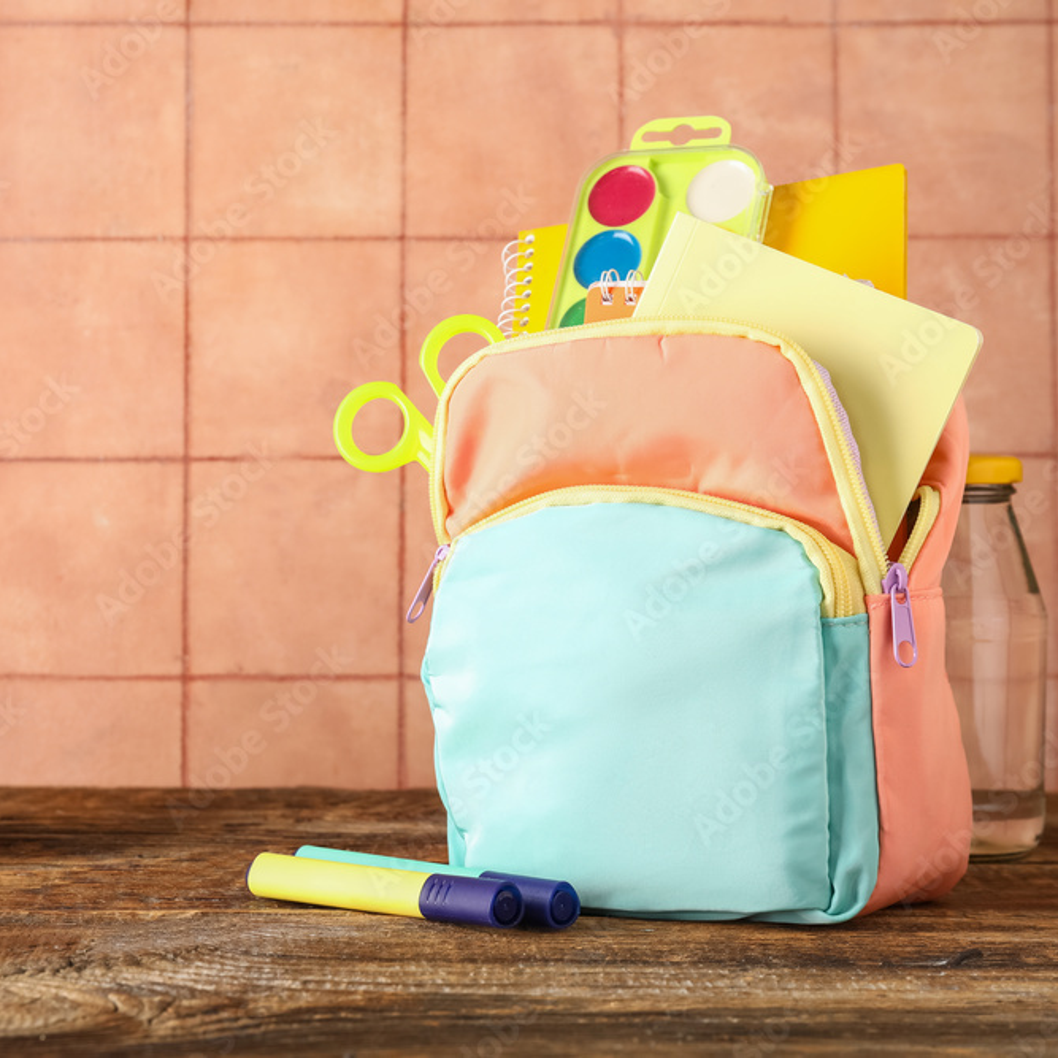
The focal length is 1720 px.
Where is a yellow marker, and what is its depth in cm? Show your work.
Pixel: (386, 890)
Opposite edges: (246, 874), (519, 906)
Size in the image = √((519 − 246)² + (906 − 874)²) = 275 px
Physical size ≈ 10.6 cm
Distance from the camera = focal length × physical size / size in the image = 1720 × 10.6 / 275 = 66.3 cm
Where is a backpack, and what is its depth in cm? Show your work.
Pixel: (682, 628)
Opposite edges: (502, 343), (863, 909)
Size in the image = √((863 − 502)² + (909 − 343)²) = 671 px
Physical size ≈ 25.4 cm
Distance from the camera = focal length × physical size / size in the image = 1720 × 25.4 / 671 = 65.1 cm
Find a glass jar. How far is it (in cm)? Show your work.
Pixel: (998, 662)
Opposite edges: (985, 456), (1008, 858)
Size in the image = √((1008 − 985)² + (858 − 456)²) = 403 px
Physical size ≈ 18.0 cm
Distance from the camera = focal length × physical size / size in the image = 1720 × 18.0 / 403 = 76.8 cm
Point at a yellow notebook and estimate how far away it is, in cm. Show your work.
Pixel: (839, 337)
Opposite edges: (671, 232), (944, 425)
Size in the image = √((944 − 671)² + (425 − 232)²) = 334 px
Physical size ≈ 13.0 cm
Distance from the camera = focal length × physical size / size in the image = 1720 × 13.0 / 334 = 66.9 cm
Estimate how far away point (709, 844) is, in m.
0.64
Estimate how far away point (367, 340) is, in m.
1.04
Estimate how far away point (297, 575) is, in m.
1.04
